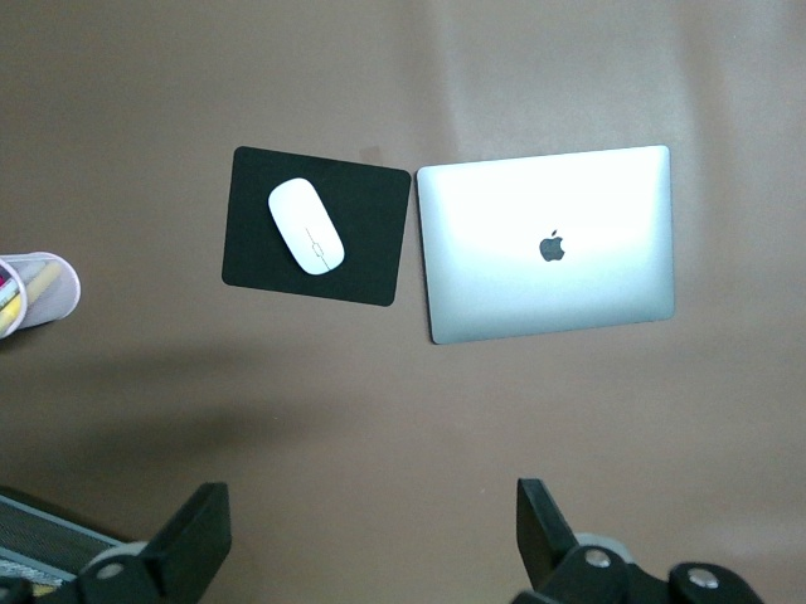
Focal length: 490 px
The laptop: how wide? Measure in cm.
21.0 centimetres
How much length does the laptop have? Measure in cm.
30.3 centimetres
I'd like the distance from the camera to the laptop. Measure in cm.
58.4 centimetres
